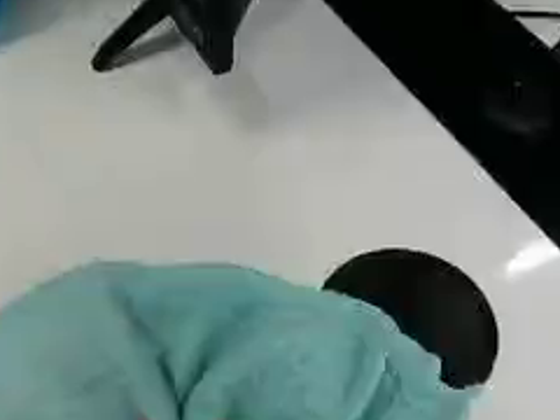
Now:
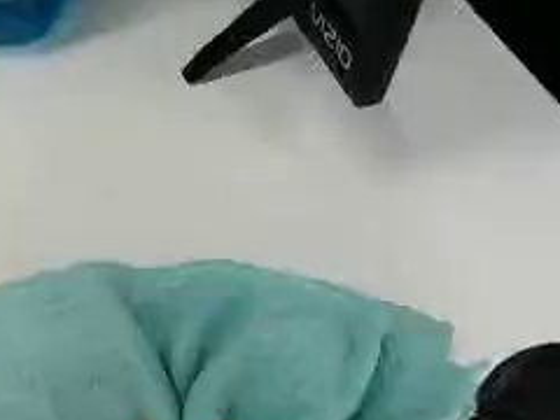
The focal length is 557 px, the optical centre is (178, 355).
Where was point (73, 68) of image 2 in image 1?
[4, 64]
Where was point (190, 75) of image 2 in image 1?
[97, 65]
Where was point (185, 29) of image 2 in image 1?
[91, 27]
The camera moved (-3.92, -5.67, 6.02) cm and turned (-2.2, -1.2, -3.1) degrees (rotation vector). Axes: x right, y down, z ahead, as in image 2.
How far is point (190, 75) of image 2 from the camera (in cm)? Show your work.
Match in image 1: (97, 65)
Lens distortion: small
Without the rotation = (97, 65) rotated by (2.2, 1.2, 3.1) degrees = (124, 34)
Disparity in x = 124 - 190 = -66 px
Pixels from centre = 124 - 178 = -54 px
Depth = (focal length · move right - pixels from centre · move ahead) / disparity = (557 · (-3.92) - (-54) · 6.02) / (-66) = (-2183.44 - (-325.08)) / (-66) = -1858.36 / (-66) = 28.2 cm
